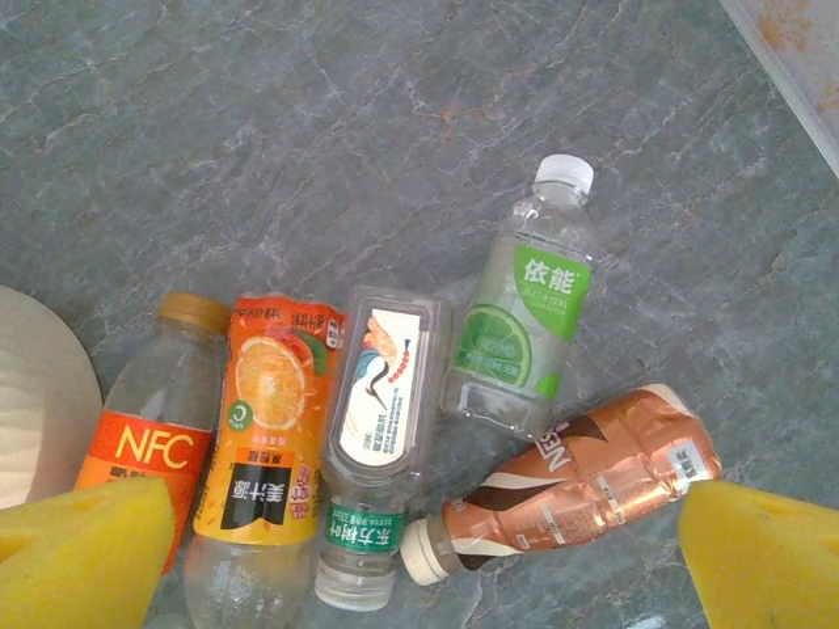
- Tell me the sideways offset of the orange-label bottle seen at column 260, row 490 relative to the end effector. Use a full sentence.
- The lateral shift required before the jaws line up with the orange-label bottle seen at column 260, row 490 is 0.081 m left.
- How far do the arm's fingertips sit from the brown bottle seen at column 624, row 459? Reply in plain English.
- Straight-line range from the fingertips to the brown bottle seen at column 624, row 459: 0.181 m.
- Advance the TCP 0.07 m along its approach direction: would it remain short of the orange-label bottle seen at column 260, row 490? Yes or no?
- Yes
